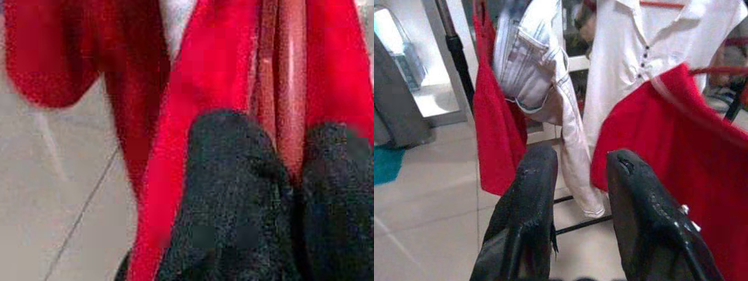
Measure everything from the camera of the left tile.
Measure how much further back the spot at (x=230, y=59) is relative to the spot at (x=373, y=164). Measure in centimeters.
6.2cm farther.

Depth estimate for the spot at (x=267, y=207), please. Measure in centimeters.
Looks like 6.9cm.

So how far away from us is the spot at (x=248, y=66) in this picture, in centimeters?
Roughly 13.9cm.

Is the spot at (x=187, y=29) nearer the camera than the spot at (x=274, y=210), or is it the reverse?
Going with the spot at (x=274, y=210).

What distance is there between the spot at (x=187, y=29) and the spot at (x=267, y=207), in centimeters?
Just about 8.6cm.

